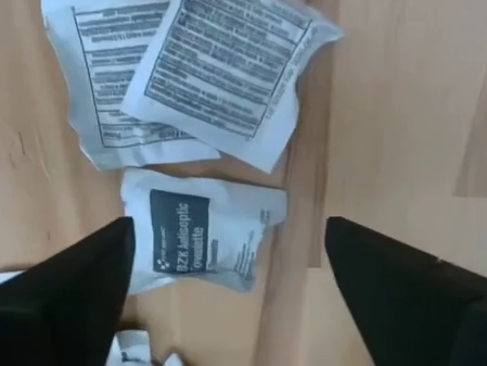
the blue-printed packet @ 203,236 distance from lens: 12.4 centimetres
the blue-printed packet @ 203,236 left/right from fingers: 1.0 centimetres to the left
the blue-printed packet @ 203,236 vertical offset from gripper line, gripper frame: 0.8 centimetres down
